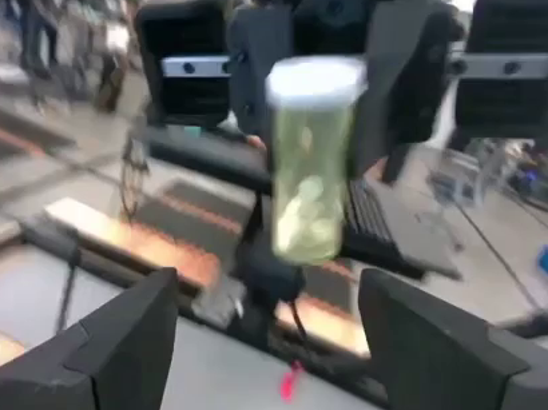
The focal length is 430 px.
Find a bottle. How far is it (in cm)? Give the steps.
Pixel: (308, 167)
Edges: (317, 56), (317, 265)
Size in the image = 265 − 56 = 209 px
Real size ≈ 6.5 cm
Depth = focal length × real size / size in the image = 430 × 6.5 / 209 = 13.4 cm
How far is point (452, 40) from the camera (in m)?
0.165
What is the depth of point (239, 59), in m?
0.191
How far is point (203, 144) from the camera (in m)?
1.011
